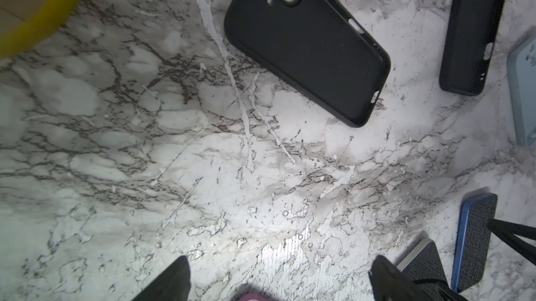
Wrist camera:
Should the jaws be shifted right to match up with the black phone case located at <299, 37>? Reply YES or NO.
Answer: YES
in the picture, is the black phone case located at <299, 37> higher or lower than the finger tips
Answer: higher
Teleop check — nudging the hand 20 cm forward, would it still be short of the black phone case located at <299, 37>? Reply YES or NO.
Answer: NO
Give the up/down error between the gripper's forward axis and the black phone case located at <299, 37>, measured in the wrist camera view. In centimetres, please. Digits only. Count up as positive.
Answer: 9.1
